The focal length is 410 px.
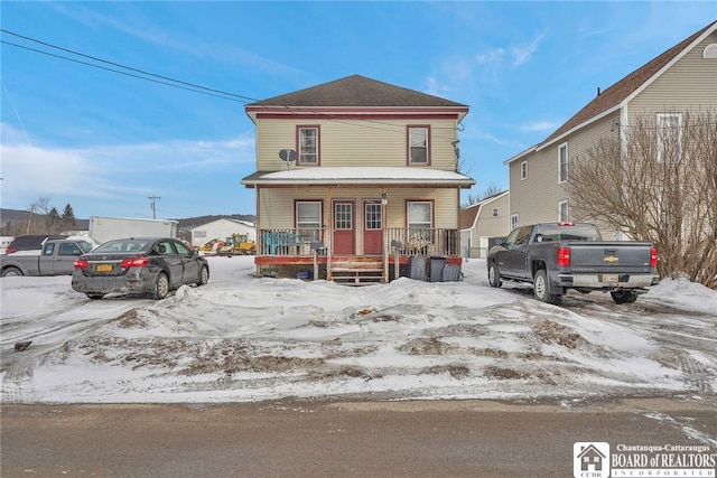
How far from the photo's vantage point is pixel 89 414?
3.64 metres

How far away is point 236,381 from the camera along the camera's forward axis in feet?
14.3

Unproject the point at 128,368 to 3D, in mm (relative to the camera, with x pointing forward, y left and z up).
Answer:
(4699, 2666, -1505)

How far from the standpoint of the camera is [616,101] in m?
16.2

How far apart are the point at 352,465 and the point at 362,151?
14.0 meters

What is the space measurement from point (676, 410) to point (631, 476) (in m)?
1.34

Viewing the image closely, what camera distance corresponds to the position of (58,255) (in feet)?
44.0

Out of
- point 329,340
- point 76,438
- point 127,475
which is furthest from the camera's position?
point 329,340

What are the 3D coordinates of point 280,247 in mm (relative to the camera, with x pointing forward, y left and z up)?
(13680, 2625, -302)

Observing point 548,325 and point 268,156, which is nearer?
point 548,325

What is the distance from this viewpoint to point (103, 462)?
285 centimetres

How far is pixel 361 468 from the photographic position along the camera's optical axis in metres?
2.76

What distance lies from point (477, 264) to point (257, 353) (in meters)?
19.1

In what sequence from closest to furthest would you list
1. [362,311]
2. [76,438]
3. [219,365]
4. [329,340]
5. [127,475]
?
[127,475], [76,438], [219,365], [329,340], [362,311]

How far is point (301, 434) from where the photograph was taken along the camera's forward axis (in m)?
3.22

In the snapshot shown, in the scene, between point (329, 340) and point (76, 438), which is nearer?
point (76, 438)

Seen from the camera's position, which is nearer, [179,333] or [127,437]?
[127,437]

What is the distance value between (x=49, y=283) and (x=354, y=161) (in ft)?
34.4

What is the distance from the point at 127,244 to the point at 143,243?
0.41 meters

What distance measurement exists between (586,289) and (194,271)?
9550mm

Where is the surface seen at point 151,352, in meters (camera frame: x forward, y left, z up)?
(5.19, 2.64, -1.45)

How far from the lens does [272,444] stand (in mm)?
3078

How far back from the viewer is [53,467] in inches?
110
